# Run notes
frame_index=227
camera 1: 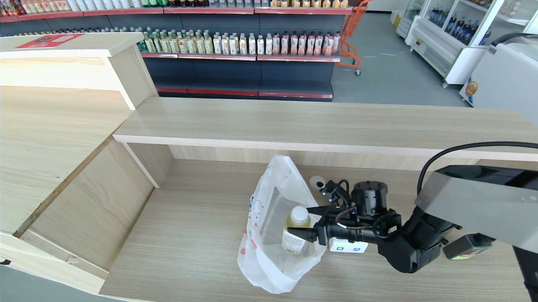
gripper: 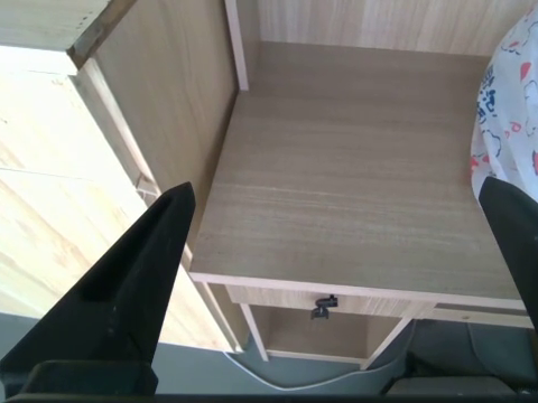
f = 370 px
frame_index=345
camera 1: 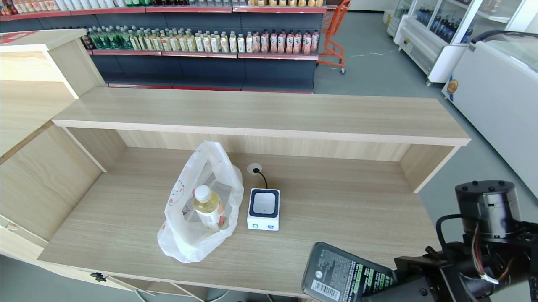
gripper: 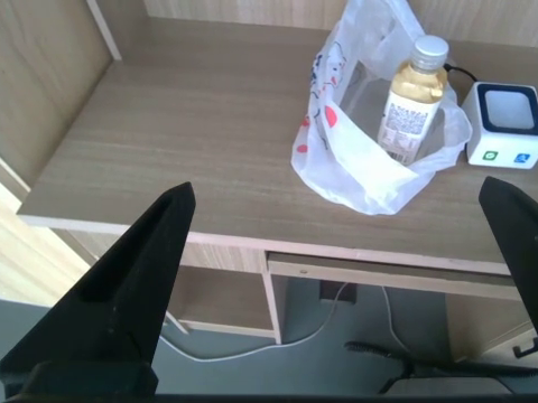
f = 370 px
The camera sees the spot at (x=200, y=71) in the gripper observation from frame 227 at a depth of 470 mm.
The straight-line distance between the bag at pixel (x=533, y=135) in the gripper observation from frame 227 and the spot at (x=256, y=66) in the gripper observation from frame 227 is 430 mm.
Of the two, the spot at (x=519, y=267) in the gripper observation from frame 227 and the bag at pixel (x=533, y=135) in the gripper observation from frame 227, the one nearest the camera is the spot at (x=519, y=267) in the gripper observation from frame 227.
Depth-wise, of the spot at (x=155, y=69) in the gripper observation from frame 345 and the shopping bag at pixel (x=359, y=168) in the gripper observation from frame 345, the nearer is the shopping bag at pixel (x=359, y=168) in the gripper observation from frame 345.
